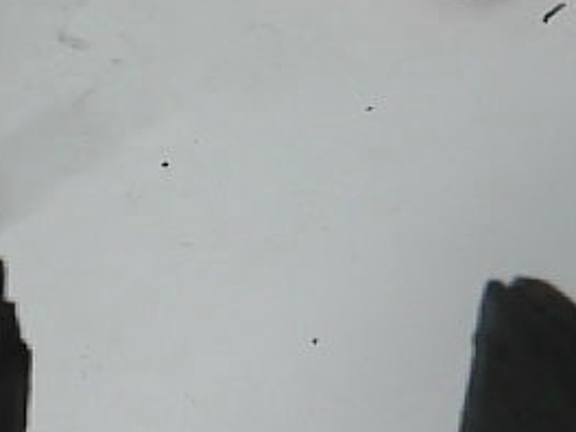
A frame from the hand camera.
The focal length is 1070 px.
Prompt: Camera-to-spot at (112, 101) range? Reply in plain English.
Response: About 44.8 cm from the camera.

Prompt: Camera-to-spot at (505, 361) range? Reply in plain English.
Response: About 10.8 cm from the camera.

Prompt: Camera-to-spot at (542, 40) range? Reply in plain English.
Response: About 47.2 cm from the camera.

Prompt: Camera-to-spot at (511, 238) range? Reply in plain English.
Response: About 42.5 cm from the camera.

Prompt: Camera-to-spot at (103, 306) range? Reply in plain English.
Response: About 40.5 cm from the camera.

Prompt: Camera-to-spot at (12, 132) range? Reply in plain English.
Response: About 44.0 cm from the camera.

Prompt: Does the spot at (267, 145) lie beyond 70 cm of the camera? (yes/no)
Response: No.

